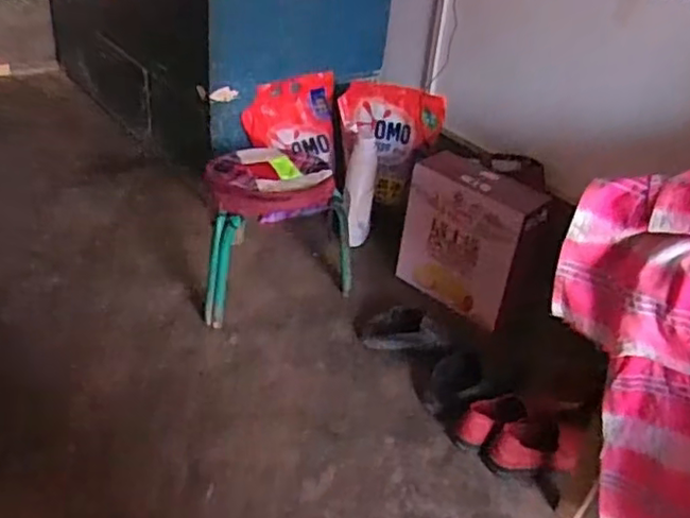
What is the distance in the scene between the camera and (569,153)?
155.5 centimetres

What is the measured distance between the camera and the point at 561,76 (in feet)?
4.95

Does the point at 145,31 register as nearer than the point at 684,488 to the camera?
No

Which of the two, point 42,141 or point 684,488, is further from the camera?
point 42,141

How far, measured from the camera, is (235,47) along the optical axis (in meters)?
1.68

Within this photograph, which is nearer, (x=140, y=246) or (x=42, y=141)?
(x=140, y=246)

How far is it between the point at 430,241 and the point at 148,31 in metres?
1.07

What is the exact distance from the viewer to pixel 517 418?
1.23 m

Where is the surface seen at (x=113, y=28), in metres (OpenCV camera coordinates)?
(-0.698, -0.695, 2.085)

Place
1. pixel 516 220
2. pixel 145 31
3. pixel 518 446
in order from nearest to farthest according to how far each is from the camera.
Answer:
1. pixel 518 446
2. pixel 516 220
3. pixel 145 31

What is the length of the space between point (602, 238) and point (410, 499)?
538mm

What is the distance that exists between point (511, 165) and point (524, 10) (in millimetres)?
345

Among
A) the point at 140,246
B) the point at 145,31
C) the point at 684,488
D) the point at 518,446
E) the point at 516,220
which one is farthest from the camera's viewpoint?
the point at 145,31

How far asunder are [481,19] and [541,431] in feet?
2.97

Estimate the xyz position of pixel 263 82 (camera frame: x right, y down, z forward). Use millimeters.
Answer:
(-208, -452, 1771)

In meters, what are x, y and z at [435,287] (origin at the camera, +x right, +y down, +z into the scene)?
(0.208, 0.064, 1.584)

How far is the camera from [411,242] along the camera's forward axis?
1604mm

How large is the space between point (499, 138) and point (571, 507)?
33.73 inches

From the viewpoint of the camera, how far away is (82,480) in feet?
3.68

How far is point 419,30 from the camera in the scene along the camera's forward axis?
1.81m

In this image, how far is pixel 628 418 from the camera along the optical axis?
998 mm

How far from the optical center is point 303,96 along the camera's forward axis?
1820 millimetres

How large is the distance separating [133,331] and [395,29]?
103.8 centimetres
